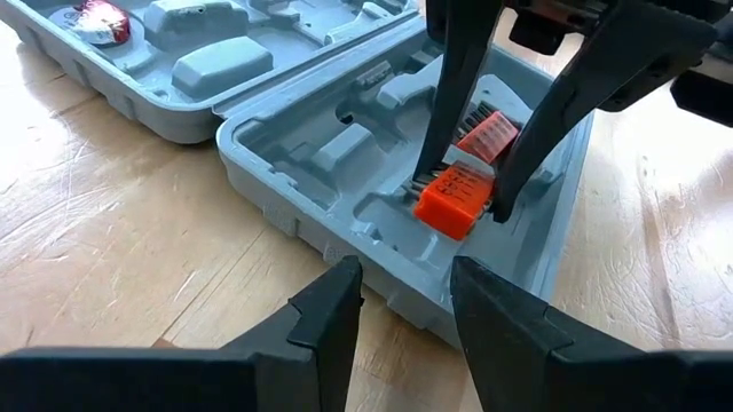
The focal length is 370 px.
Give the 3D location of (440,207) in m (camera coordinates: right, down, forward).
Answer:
(0.023, -0.001, 0.123)

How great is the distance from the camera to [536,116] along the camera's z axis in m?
0.129

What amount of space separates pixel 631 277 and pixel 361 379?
0.463ft

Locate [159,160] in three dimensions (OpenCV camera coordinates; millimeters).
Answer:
(-79, -18, 139)

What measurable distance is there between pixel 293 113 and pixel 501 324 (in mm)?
119

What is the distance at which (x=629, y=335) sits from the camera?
14.8cm

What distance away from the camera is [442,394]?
0.113 meters

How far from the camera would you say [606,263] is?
6.81 inches

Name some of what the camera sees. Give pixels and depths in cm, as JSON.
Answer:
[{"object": "open case", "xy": [286, 182], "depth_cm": 12.5}]

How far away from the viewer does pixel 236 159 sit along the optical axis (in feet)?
0.410

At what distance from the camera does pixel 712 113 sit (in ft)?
0.502

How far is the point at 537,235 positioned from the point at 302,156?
10.7 cm

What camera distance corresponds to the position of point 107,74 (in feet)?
0.443

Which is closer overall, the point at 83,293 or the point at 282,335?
the point at 282,335

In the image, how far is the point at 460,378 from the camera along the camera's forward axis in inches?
4.64

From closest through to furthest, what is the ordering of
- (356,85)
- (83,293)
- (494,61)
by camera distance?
(83,293) → (356,85) → (494,61)

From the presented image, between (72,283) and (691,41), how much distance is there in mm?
196
